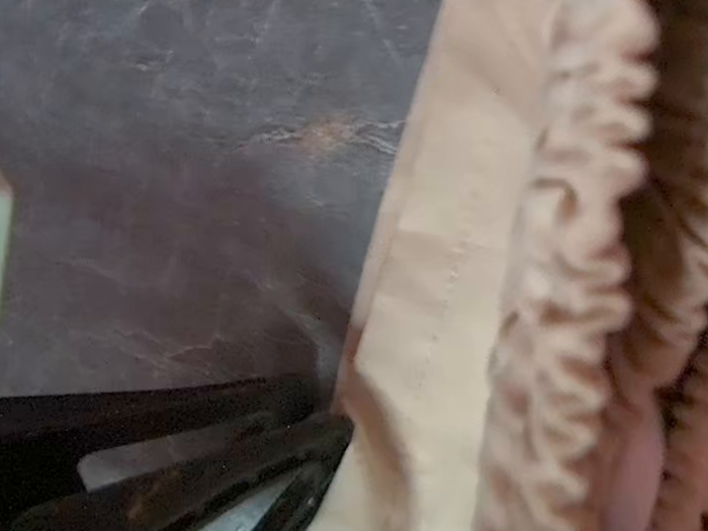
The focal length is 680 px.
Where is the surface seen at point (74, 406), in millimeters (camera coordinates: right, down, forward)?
(-64, 31, 207)

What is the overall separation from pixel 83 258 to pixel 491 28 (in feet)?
0.53

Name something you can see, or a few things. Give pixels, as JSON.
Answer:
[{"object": "gathered waistband", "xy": [594, 216]}]

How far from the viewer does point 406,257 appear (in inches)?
8.92

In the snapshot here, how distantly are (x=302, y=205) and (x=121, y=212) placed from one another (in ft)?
0.22

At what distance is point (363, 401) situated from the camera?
9.20 inches

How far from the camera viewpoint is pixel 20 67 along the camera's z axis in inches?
11.38

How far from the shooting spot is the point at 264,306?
0.821ft

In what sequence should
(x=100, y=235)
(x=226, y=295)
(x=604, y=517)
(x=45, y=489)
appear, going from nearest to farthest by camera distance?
(x=604, y=517), (x=45, y=489), (x=226, y=295), (x=100, y=235)

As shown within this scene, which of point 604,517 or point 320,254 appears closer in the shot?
point 604,517

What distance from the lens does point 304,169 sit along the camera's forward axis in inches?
9.53

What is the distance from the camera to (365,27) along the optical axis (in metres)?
0.23

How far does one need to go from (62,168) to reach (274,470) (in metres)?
0.14

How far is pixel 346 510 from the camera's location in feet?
0.78

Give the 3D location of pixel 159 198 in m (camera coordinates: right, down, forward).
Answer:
(-0.062, -0.024, 0.266)

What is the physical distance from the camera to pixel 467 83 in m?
0.21

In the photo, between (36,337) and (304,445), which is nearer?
(304,445)

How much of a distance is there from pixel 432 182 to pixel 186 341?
0.325 feet
